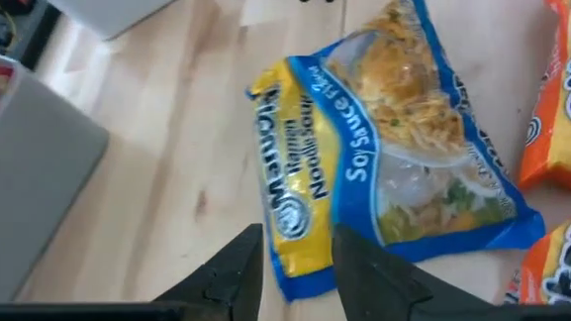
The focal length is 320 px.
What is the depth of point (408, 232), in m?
0.14
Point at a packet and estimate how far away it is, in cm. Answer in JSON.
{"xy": [379, 161], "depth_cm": 14.4}
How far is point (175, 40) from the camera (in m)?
0.29
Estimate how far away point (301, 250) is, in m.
0.16
